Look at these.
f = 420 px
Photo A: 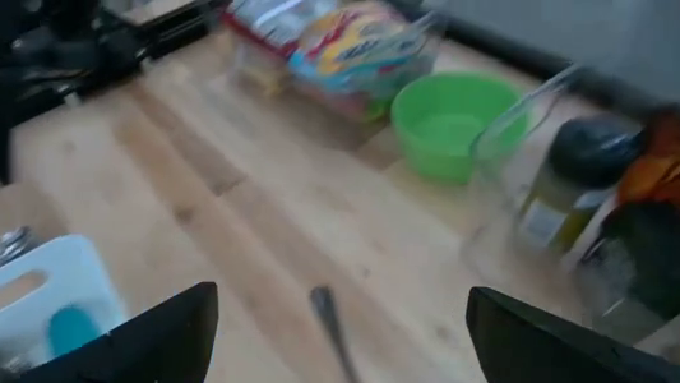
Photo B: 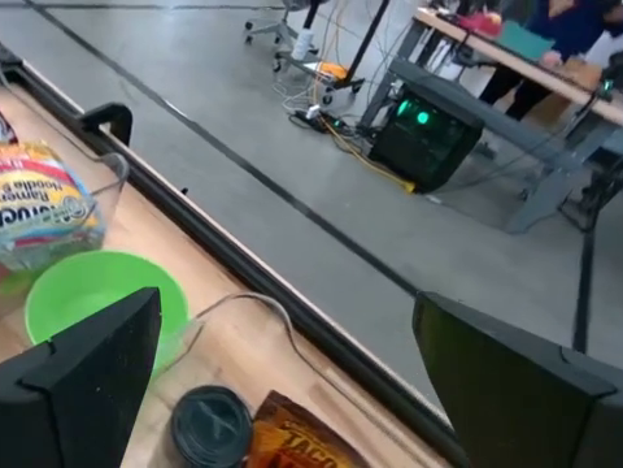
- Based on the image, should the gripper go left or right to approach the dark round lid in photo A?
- right
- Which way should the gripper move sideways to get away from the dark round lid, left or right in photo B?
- right
